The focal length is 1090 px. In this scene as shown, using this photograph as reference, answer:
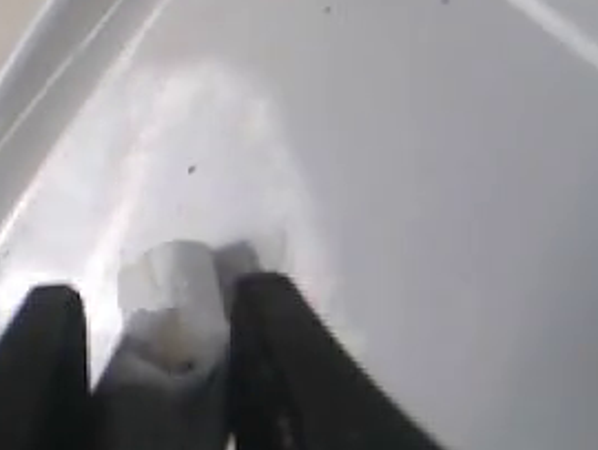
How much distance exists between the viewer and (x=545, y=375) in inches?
6.79

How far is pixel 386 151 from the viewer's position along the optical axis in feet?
0.602

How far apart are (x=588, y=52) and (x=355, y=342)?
0.195 feet

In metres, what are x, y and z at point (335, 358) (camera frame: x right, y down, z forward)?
(0.003, 0.011, 0.100)

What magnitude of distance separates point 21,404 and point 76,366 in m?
0.010

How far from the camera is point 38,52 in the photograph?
218 mm

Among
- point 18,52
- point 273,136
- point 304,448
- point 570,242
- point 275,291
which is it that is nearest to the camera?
point 304,448

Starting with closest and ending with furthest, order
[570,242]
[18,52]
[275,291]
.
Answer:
[275,291] < [570,242] < [18,52]

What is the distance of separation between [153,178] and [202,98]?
0.062 feet

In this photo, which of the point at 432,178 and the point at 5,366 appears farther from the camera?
the point at 432,178

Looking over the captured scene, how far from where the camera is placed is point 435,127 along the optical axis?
179mm

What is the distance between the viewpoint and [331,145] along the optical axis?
189mm

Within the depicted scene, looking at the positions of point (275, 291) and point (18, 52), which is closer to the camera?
point (275, 291)

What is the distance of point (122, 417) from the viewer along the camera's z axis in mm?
114

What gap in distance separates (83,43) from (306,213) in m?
0.061

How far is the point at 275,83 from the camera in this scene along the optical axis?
194mm

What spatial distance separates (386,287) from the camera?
185 mm

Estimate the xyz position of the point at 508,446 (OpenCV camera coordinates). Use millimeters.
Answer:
(30, 32, 176)

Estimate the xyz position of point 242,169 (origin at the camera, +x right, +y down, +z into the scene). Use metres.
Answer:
(-0.010, -0.010, 0.198)

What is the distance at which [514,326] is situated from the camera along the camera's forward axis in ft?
0.572

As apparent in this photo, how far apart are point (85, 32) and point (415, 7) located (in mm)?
71
